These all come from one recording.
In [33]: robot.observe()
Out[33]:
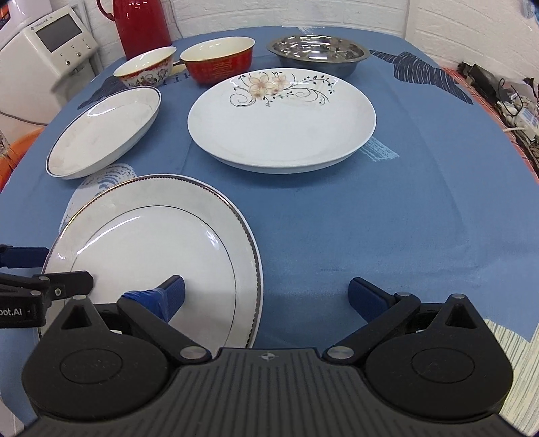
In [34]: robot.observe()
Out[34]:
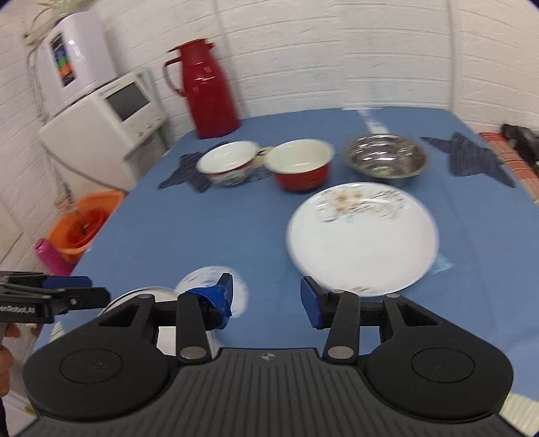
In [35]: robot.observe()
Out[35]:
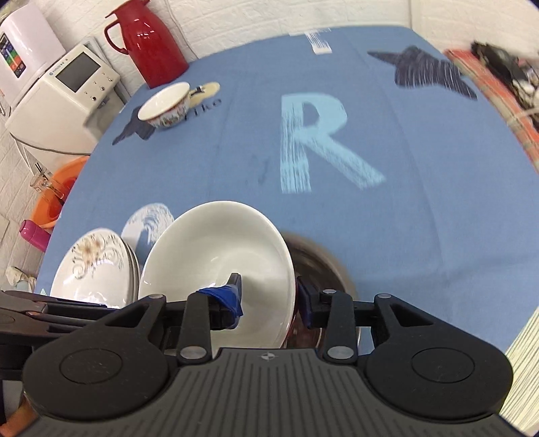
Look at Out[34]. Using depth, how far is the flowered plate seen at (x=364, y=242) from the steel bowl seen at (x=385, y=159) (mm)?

Around 190 mm, point to point.

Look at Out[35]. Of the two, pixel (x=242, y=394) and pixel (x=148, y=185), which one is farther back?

Pixel (x=148, y=185), I'd say.

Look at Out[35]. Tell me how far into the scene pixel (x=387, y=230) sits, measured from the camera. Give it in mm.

Pixel (x=387, y=230) sits about 223 mm away.

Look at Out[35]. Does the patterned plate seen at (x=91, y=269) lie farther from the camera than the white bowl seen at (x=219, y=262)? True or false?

True

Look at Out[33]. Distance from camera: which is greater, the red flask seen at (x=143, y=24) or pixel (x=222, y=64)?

That's the red flask seen at (x=143, y=24).

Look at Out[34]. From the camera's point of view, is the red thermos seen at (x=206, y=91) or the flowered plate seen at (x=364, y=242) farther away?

I think the red thermos.

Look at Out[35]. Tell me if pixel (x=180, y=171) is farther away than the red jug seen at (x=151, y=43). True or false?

False

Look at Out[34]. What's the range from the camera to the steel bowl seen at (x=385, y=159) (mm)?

Depth: 405 mm.

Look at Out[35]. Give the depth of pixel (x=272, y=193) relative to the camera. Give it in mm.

About 283 mm from the camera.

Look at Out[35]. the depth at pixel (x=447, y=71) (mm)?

Roughly 330 mm from the viewpoint.

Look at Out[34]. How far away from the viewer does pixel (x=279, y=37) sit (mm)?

Roughly 576 mm.

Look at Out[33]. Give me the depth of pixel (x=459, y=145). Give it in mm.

Looks like 235 mm.

